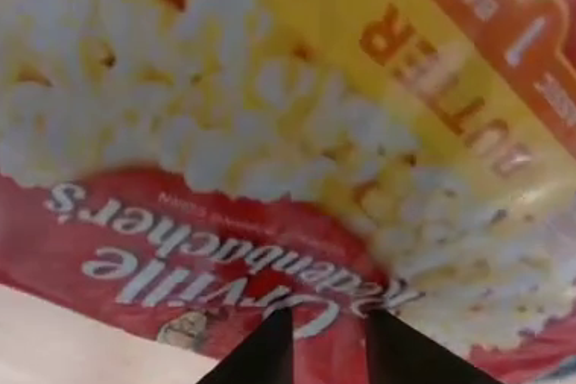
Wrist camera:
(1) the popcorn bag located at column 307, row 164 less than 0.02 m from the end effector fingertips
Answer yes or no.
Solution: no
